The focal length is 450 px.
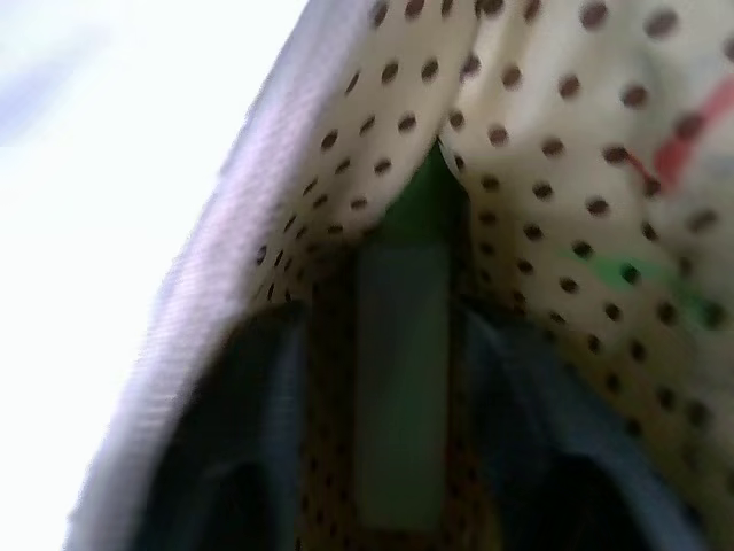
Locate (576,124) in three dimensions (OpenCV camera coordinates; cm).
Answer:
(3.6, -2.5, 7.5)

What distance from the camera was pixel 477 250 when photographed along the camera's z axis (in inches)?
3.89

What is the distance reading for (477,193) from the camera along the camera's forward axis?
0.096 metres

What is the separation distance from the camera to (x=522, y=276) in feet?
0.306

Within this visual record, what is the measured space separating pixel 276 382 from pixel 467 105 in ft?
0.203

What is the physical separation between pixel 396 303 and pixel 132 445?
2.36 inches

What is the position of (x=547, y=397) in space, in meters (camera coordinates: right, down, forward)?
(0.026, 0.017, 0.064)

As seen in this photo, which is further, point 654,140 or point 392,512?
point 392,512

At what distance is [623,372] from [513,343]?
2.0cm

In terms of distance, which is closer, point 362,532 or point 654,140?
point 654,140

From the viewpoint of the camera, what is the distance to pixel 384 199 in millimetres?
98

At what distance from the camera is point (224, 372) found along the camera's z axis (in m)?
0.062

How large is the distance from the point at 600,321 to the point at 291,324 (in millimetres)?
55

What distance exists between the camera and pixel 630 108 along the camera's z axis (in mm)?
69

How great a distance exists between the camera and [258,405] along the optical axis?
2.37 inches

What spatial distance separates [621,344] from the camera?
0.078 metres

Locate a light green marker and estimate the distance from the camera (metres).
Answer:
(401,413), 0.103 metres
